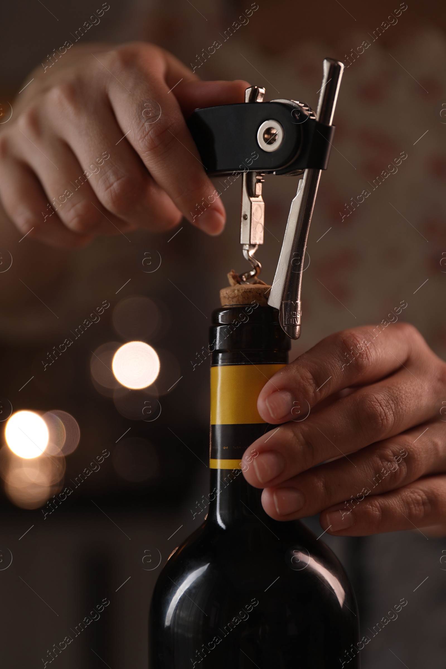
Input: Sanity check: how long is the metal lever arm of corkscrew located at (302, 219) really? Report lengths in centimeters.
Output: Approx. 9.8 cm.
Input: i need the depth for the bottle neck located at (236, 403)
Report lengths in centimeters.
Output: Approx. 29.1 cm.
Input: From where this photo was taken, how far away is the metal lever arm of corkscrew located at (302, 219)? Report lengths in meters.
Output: Approx. 0.282 m.
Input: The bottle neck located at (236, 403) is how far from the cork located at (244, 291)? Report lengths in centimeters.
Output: Approx. 4.1 cm.
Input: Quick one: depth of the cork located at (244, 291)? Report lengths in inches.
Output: Approx. 11.6 in.
